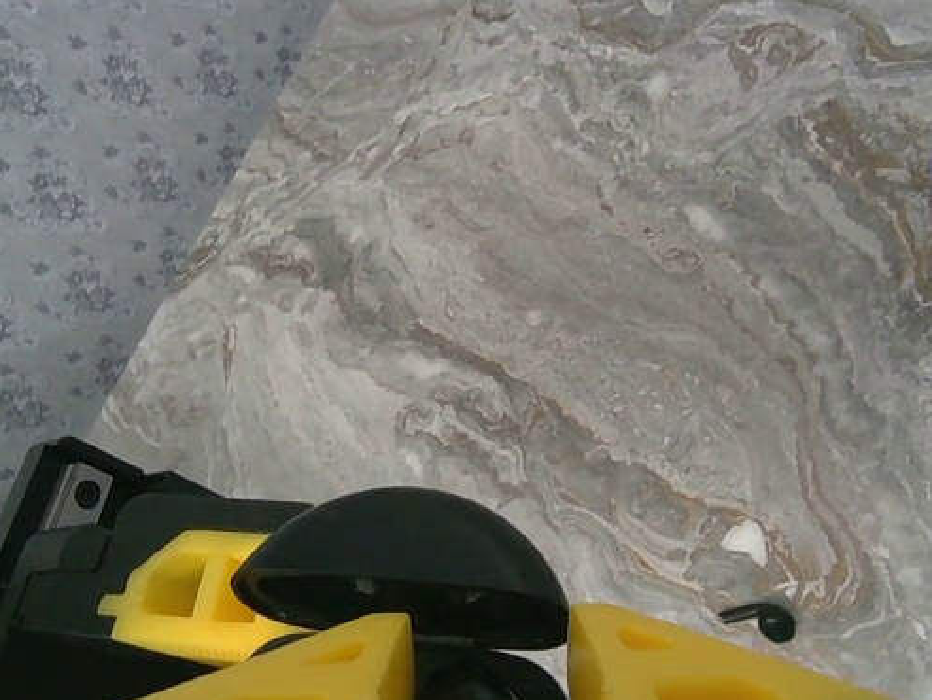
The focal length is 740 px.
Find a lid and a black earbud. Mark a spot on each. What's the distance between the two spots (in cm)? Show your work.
Lid: at (431, 555), depth ≈ 9.5 cm
Black earbud: at (776, 621), depth ≈ 32.7 cm
Difference across the image ≈ 16.4 cm
Depth difference = 32.7 - 9.5 = 23.2 cm
Distance = sqrt(difference across the image^2 + depth difference^2) = sqrt(16.4^2 + 23.2^2) = 28.4 cm
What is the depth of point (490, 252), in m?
0.490
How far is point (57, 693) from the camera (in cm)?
12.8
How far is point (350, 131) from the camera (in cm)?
60.8
